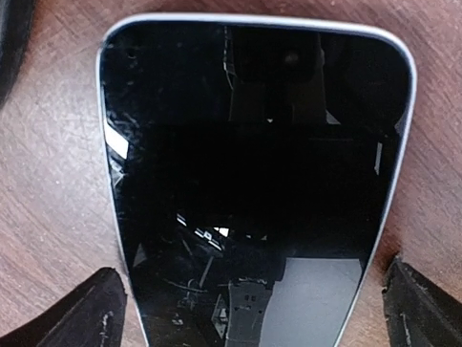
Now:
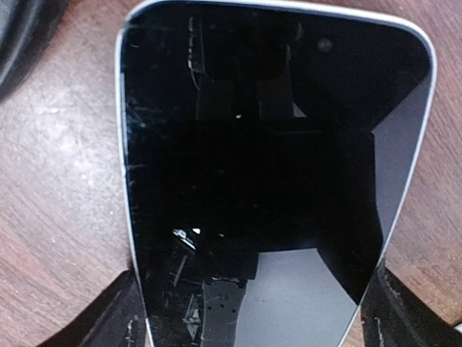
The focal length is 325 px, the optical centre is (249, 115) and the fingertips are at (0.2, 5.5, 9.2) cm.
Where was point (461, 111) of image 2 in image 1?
[425, 111]
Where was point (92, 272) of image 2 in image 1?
[75, 269]
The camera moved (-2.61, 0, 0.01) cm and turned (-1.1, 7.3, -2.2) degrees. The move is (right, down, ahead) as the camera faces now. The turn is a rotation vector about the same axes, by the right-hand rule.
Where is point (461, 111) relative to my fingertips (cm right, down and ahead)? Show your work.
In image 1: (425, 111)
Lens distortion: too large to triangulate
Depth ≈ 8.1 cm
Right of the camera ≈ 6.2 cm
Down from the camera ≈ -0.1 cm
Offset = (right, down, depth) - fingertips = (6.2, -0.1, 8.1) - (0.2, 5.5, 9.2) = (6.0, -5.6, -1.1) cm
Between the fingers? no
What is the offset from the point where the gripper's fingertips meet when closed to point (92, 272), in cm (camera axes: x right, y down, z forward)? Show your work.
In image 1: (75, 269)
Lens distortion: too large to triangulate
Depth ≈ 9.2 cm
Right of the camera ≈ -5.3 cm
Down from the camera ≈ 5.3 cm
Offset = (right, down, depth) - fingertips = (-5.3, 5.3, 9.2) - (0.2, 5.5, 9.2) = (-5.5, -0.2, 0.0) cm
Between the fingers? no
